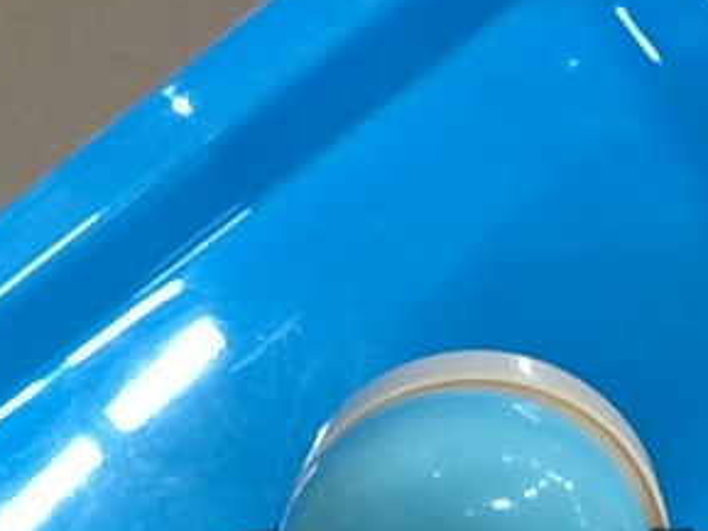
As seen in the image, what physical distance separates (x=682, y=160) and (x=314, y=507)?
105 millimetres

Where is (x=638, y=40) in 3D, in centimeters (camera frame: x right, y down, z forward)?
(5.9, -4.7, 18.9)

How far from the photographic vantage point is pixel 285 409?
0.698ft

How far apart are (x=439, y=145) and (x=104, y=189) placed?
0.217 feet

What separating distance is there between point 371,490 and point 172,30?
0.381 feet

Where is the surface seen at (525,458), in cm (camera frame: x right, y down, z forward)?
(2.5, 2.8, 13.4)

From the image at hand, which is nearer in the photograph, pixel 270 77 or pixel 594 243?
pixel 270 77

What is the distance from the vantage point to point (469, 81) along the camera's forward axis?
0.645 ft

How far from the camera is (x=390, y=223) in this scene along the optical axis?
203mm

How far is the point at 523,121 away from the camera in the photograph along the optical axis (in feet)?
0.642

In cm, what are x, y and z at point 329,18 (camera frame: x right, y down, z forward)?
(-0.4, -4.4, 16.9)

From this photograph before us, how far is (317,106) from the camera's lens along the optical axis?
0.608ft

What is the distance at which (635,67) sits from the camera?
190mm

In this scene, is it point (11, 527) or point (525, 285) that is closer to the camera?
point (525, 285)

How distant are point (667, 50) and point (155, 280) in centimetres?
11.8

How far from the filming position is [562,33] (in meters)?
0.192

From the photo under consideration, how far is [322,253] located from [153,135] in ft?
0.152

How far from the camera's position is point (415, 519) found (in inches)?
5.25

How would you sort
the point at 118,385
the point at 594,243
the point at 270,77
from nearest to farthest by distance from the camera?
the point at 270,77 < the point at 594,243 < the point at 118,385

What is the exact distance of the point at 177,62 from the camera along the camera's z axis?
0.688 feet

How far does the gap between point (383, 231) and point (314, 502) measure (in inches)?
2.93

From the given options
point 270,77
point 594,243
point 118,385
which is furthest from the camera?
point 118,385
